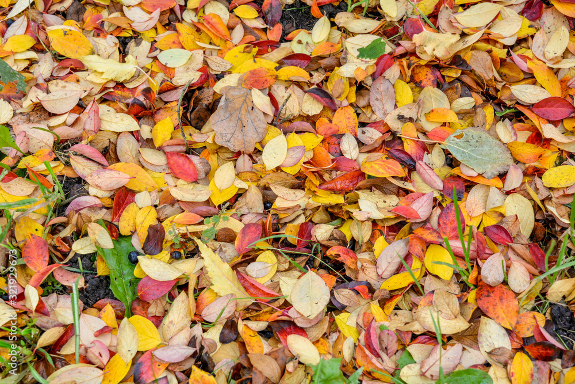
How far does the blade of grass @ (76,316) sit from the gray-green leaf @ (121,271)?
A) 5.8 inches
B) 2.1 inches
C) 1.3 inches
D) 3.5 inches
B
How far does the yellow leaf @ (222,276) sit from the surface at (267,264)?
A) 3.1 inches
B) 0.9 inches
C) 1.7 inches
C
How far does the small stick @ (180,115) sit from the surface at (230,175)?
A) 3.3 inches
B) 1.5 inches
A
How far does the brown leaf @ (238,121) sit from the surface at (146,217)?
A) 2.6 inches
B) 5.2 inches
B
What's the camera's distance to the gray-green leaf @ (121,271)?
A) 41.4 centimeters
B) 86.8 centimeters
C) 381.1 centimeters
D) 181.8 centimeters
A
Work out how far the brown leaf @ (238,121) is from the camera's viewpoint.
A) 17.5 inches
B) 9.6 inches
A
